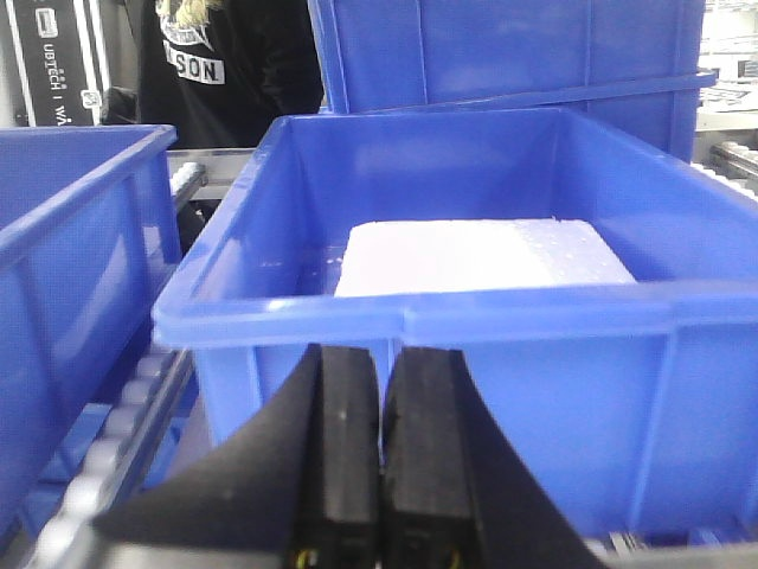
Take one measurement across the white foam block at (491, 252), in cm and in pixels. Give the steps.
Actual span ≈ 23.7 cm
Edge pixels: (342, 260), (609, 247)
Span in the image = sqrt((609 - 342)^2 + (260 - 247)^2) = 267 px
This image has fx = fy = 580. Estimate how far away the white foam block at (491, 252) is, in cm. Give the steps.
Distance from the camera = focal length * actual span / span in the image = 580 * 23.7 / 267 = 51.5 cm
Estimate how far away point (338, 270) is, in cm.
66.9
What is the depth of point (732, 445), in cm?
31.0
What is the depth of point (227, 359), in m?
0.28
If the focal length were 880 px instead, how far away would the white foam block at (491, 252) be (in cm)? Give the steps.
Distance from the camera = focal length * actual span / span in the image = 880 * 23.7 / 267 = 78.1 cm
